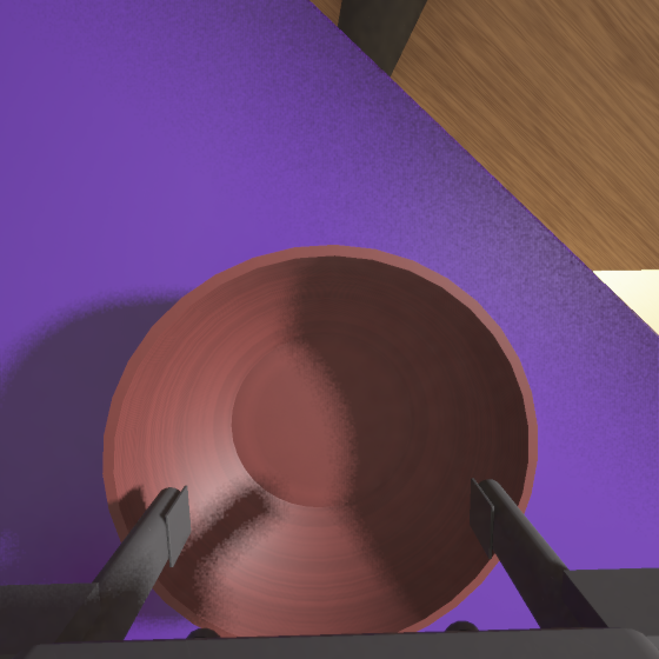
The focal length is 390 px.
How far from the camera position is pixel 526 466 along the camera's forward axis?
0.121 metres

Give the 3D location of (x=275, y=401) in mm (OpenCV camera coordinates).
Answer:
(-20, 27, 146)

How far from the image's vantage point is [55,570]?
0.497 feet

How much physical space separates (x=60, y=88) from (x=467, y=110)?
1.664ft

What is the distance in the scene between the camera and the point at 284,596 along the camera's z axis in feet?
0.441

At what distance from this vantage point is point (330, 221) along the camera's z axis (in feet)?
0.467

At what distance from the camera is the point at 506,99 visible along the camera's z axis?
44.3cm

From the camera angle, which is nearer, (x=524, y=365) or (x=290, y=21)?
(x=290, y=21)

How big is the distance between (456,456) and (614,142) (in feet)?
1.389

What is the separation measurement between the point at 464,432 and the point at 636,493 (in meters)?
0.098

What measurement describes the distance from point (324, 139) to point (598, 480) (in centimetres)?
18.2

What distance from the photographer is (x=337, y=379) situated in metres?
0.147

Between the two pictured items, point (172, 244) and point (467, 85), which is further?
point (467, 85)

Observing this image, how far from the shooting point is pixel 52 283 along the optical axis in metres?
0.137

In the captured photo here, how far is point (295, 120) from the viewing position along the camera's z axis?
136 millimetres

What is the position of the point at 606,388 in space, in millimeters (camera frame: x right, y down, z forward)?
(117, 25, 162)

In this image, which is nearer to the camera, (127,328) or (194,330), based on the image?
(194,330)
